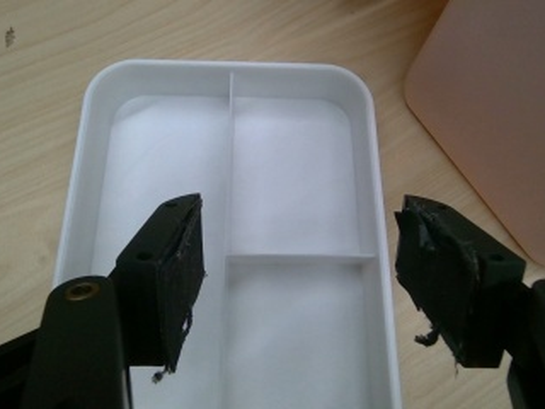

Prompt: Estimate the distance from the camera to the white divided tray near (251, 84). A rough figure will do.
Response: Close to 23 cm.

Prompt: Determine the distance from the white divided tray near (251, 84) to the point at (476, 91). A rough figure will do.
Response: Roughly 12 cm.

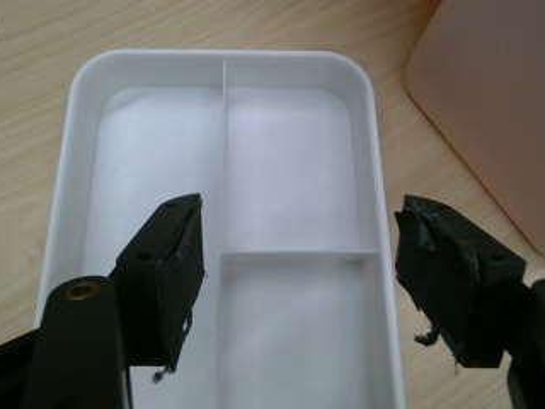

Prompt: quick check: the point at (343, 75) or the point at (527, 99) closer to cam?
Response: The point at (527, 99), by the look of it.

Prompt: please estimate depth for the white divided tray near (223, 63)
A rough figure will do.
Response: I'd estimate 21 cm.

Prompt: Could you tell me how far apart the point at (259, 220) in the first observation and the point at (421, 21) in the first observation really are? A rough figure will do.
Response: Somewhere around 18 cm.

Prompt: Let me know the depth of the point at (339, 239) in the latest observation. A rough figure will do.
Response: 20 cm.

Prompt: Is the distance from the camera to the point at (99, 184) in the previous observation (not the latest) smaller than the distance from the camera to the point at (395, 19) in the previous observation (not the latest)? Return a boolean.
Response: True

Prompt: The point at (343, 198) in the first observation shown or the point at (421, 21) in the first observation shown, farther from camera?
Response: the point at (421, 21) in the first observation shown

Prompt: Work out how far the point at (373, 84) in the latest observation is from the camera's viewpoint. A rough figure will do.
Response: Its depth is about 23 cm.

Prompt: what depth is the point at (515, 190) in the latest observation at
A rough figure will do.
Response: The point at (515, 190) in the latest observation sits about 19 cm away.

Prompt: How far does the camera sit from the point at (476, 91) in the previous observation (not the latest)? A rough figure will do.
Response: Roughly 18 cm.

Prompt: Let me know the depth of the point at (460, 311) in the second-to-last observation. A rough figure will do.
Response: I'd say 8 cm.

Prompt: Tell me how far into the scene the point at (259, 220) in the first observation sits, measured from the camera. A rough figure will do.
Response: The depth is 21 cm.

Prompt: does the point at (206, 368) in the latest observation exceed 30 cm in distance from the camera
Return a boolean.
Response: False

